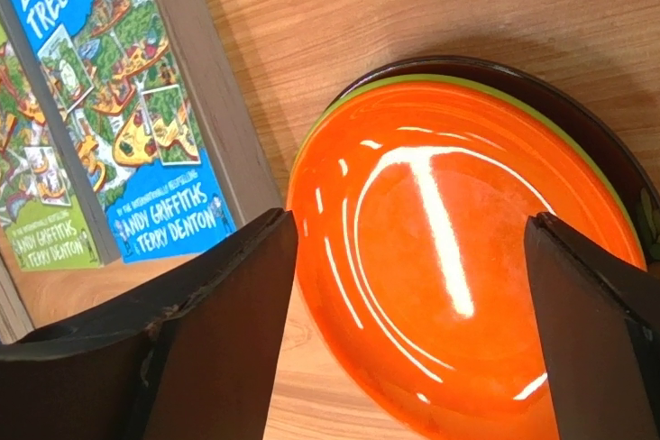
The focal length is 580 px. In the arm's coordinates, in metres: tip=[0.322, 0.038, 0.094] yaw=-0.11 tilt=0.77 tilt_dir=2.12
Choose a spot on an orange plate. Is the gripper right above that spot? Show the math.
Orange plate: pixel (434, 160)
Going straight down, the gripper lands at: (486, 166)
Error right in the picture ~ -0.020 m
Error up in the picture ~ -0.001 m
Picture right, in the arm's axes = (cos(yaw), sin(yaw)) = (cos(-0.11), sin(-0.11)) = (0.994, -0.110)
Picture up, in the arm's axes = (-sin(yaw), cos(yaw)) = (0.110, 0.994)
Move = error right * picture right + error up * picture up = -0.020 * (0.994, -0.110) + (-0.001) * (0.110, 0.994) = (-0.020, 0.001) m
Target = tip + move = (0.322, 0.038) + (-0.020, 0.001) = (0.302, 0.039) m
Distance to move = sqrt((-0.020)**2 + 0.001**2) = 0.02002 m
Lined up (within 0.02 m)? 0.02002 >= 0.02, so no
